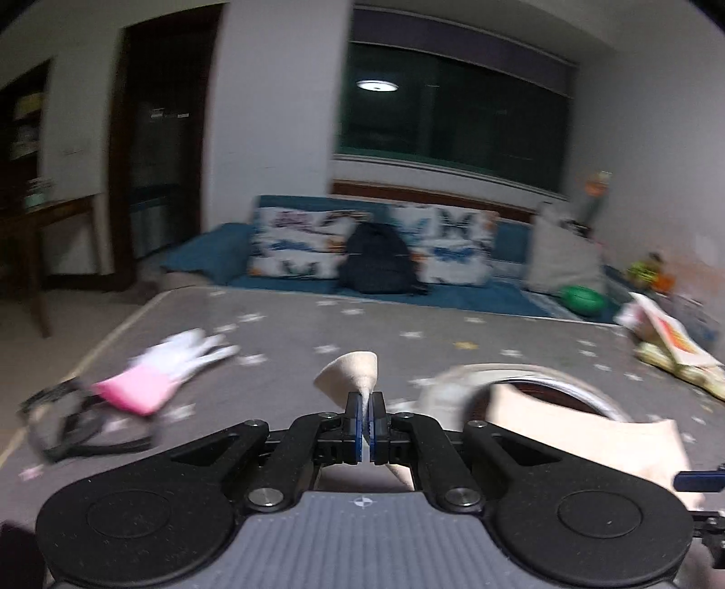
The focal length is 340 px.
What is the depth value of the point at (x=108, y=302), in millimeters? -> 1910mm, roughly.
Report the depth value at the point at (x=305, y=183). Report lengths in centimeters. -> Approximately 188.6cm.
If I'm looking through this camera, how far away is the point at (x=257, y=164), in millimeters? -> I'd estimate 1808mm.
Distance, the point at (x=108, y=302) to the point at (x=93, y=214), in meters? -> Roughly 0.686m.
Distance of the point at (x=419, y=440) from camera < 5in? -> Yes
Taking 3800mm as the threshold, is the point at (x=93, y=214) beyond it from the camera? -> No
